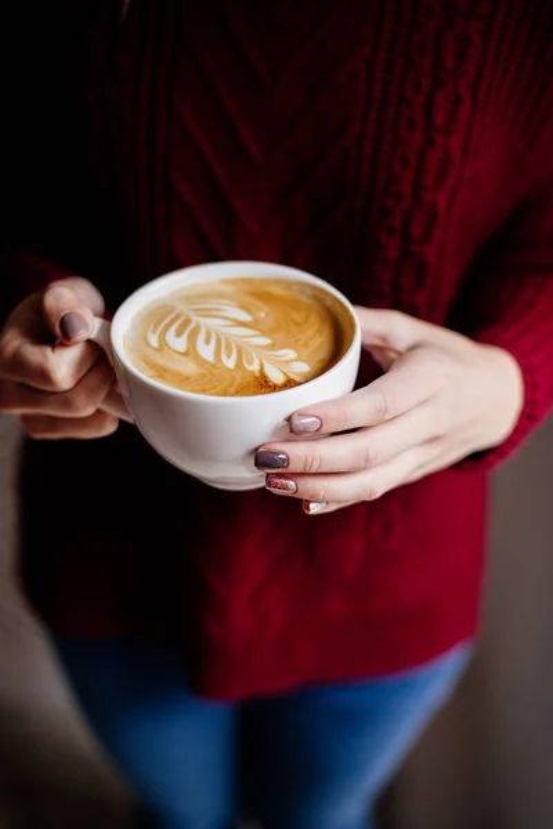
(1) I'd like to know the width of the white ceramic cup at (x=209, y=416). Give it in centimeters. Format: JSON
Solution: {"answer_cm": 11.1}
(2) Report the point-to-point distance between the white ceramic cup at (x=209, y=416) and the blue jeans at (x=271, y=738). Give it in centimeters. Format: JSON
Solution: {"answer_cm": 51.8}
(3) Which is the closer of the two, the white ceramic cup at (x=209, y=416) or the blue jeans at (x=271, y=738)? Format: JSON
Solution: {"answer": "white ceramic cup"}
